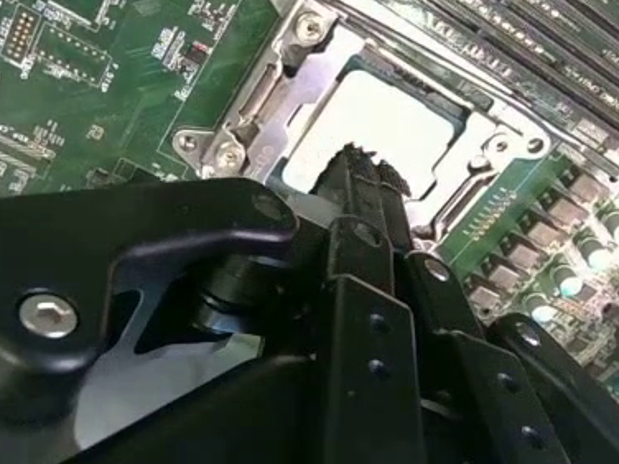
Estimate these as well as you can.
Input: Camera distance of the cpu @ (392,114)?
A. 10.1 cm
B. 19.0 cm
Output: B
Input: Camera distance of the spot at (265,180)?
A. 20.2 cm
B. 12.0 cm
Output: A
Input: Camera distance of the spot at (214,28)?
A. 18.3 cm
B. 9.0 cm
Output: A
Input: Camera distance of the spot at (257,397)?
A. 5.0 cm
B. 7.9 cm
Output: B
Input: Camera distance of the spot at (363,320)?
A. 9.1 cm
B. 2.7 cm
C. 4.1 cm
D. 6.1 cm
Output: A
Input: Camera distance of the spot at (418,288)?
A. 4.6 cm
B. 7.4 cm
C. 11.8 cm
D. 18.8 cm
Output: C
